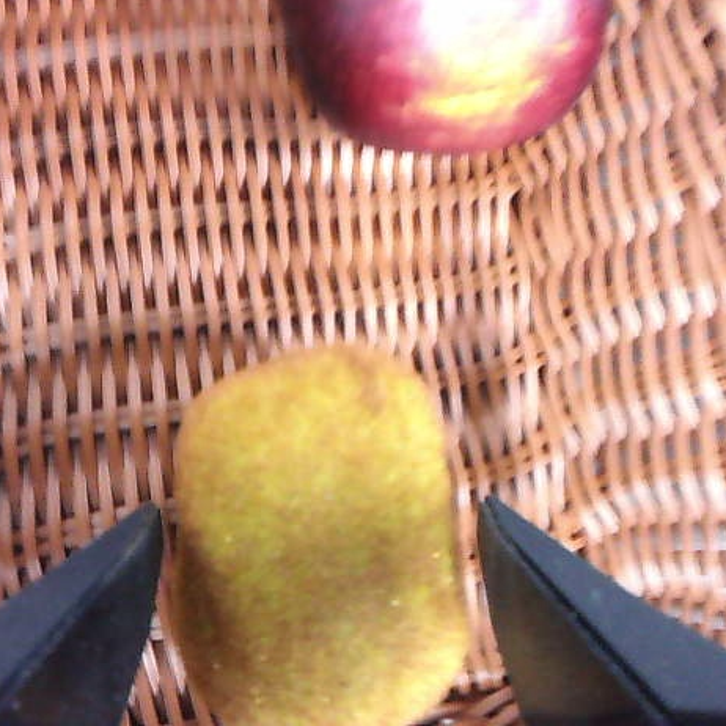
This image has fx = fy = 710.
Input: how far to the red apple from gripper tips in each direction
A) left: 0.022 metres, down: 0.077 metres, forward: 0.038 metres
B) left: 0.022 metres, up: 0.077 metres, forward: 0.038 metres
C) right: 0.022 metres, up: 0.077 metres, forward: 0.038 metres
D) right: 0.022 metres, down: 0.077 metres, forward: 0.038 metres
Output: C)
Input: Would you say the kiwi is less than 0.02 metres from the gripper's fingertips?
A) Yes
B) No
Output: A)
